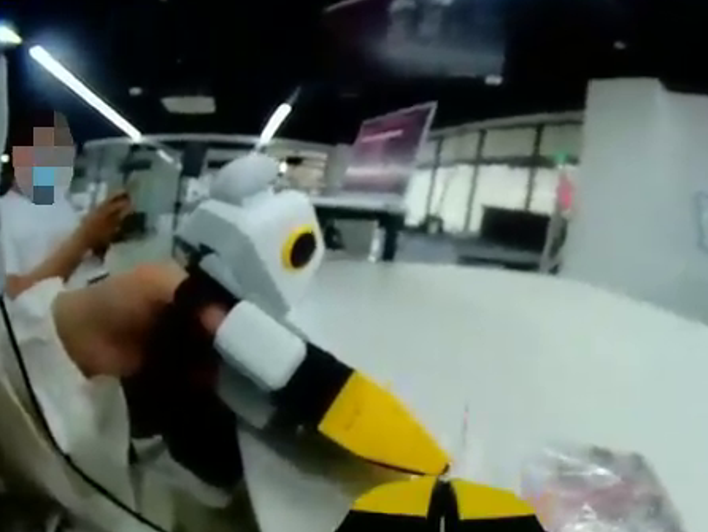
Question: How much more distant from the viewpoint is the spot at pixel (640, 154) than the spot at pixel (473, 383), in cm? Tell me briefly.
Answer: Roughly 171 cm.

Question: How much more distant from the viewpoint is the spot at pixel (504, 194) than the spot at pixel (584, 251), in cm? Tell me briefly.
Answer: Roughly 163 cm.

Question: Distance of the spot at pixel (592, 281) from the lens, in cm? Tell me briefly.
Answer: 231 cm from the camera.

